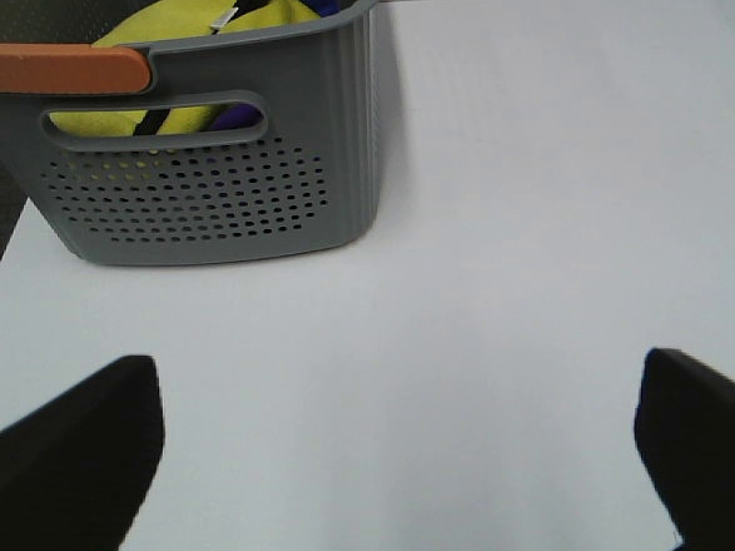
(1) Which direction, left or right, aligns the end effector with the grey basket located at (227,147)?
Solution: Left
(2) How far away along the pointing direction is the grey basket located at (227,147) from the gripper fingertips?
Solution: Around 23.5 centimetres
